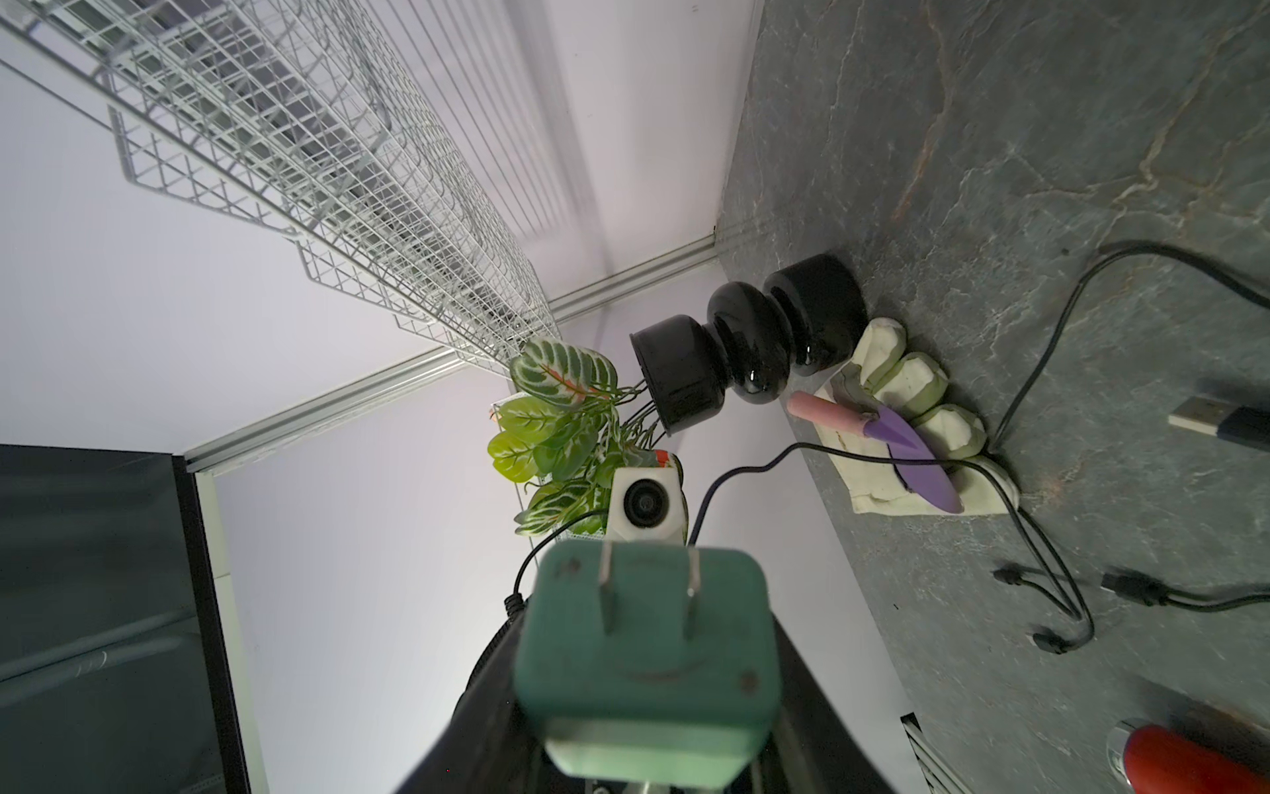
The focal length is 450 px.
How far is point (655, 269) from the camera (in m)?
0.749
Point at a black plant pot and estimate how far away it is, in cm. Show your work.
Position in the image: (787, 326)
Endpoints: (645, 378), (863, 301)
Size in pixels = √((863 - 645)² + (378 - 301)²) = 231 px
Actual size ≈ 18.2 cm
Depth = focal length · actual size / size in pixels = 450 · 18.2 / 231 = 35.5 cm
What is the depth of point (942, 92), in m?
0.221
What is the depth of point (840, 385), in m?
0.424
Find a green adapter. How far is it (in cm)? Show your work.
Position in the image: (645, 657)
Endpoints: (518, 653), (780, 674)
Size in pixels = √((780 - 518)² + (674 - 653)²) = 263 px
Actual size ≈ 3.9 cm
Depth = focal length · actual size / size in pixels = 450 · 3.9 / 263 = 6.7 cm
